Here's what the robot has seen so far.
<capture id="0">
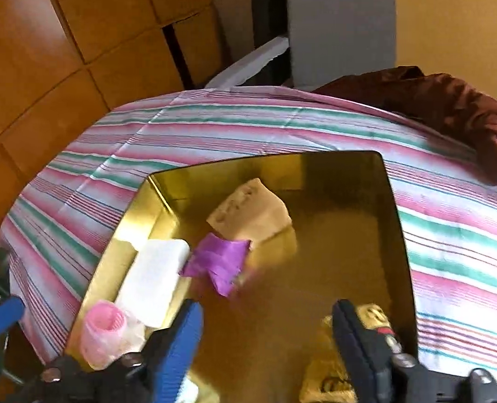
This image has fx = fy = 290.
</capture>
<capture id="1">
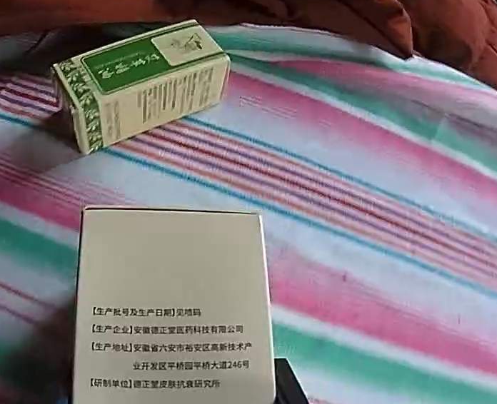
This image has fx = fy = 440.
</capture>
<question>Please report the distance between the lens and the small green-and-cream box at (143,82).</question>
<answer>Approximately 171 mm</answer>
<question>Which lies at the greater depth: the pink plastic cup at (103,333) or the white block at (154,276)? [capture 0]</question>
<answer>The white block</answer>
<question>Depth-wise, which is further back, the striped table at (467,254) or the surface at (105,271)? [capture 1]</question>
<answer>The striped table at (467,254)</answer>
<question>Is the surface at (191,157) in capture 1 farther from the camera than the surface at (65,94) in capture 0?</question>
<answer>No</answer>
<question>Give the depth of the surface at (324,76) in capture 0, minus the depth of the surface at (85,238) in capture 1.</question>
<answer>796 mm</answer>
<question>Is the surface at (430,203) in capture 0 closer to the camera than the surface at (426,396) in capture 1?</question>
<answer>No</answer>
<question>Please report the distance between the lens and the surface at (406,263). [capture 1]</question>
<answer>Approximately 190 mm</answer>
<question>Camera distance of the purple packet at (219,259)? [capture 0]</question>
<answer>Approximately 247 mm</answer>
